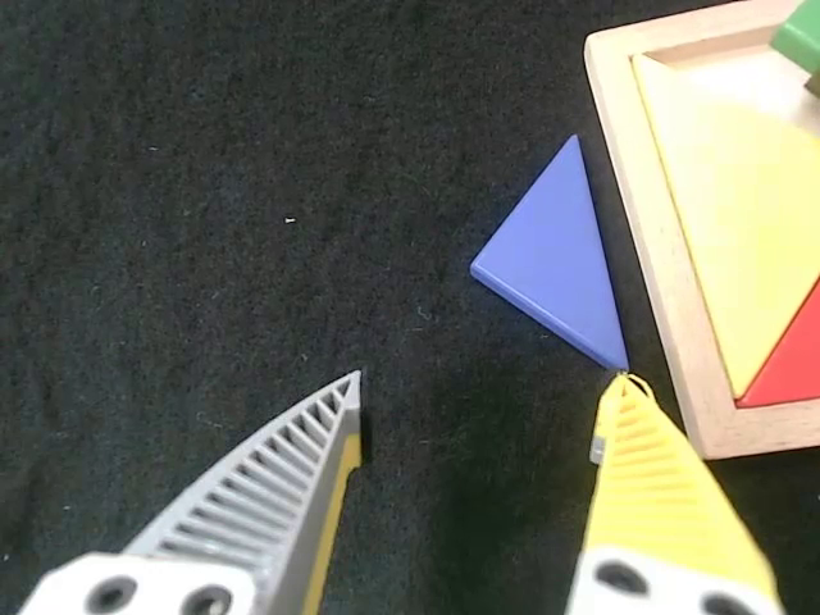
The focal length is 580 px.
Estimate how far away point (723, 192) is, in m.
0.148
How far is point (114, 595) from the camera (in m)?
0.073
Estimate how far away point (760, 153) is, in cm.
15.0
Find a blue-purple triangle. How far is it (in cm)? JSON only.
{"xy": [551, 256], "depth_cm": 15.1}
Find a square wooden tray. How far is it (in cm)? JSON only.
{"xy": [641, 192], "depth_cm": 15.1}
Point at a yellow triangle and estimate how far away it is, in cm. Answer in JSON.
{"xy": [743, 192], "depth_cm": 14.8}
